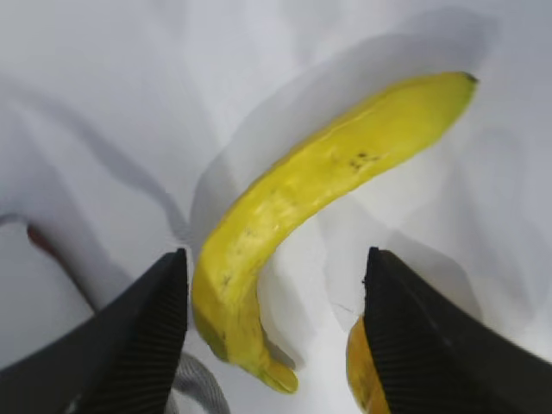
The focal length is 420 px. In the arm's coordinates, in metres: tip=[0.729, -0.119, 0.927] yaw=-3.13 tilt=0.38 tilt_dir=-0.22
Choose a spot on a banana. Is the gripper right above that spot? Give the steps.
Banana: at (320, 182)
Spot straight below the gripper: (332, 194)
Gap right in the image ≈ -0.006 m
Gap up in the image ≈ 0.006 m
Image right, in the arm's axes = (cos(yaw), sin(yaw)) = (cos(-3.13), sin(-3.13)) = (-1.000, -0.012)
Image up, in the arm's axes = (-sin(yaw), cos(yaw)) = (0.012, -1.000)
Move = gap right * image right + gap up * image up = -0.006 * (-1.000, -0.012) + 0.006 * (0.012, -1.000) = (0.006, -0.006) m
Target = tip + move = (0.729, -0.119) + (0.006, -0.006) = (0.735, -0.125) m
Length of the move = sqrt(0.006^2 + (-0.006)^2) = 0.008 m
Lined up (within 0.02 m)? 0.008 < 0.02, so yes
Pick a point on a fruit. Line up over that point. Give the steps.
Fruit: at (359, 370)
Spot straight below the gripper: (332, 194)
Gap right in the image ≈ 0.020 m
Gap up in the image ≈ -0.075 m
Image right, in the arm's axes = (cos(yaw), sin(yaw)) = (cos(-3.13), sin(-3.13)) = (-1.000, -0.012)
Image up, in the arm's axes = (-sin(yaw), cos(yaw)) = (0.012, -1.000)
Move = gap right * image right + gap up * image up = 0.020 * (-1.000, -0.012) + (-0.075) * (0.012, -1.000) = (-0.021, 0.075) m
Target = tip + move = (0.729, -0.119) + (-0.021, 0.075) = (0.708, -0.044) m
Length of the move = sqrt((-0.021)^2 + 0.075^2) = 0.078 m
Already lined up (within 0.02 m)? 0.078 >= 0.02, so no
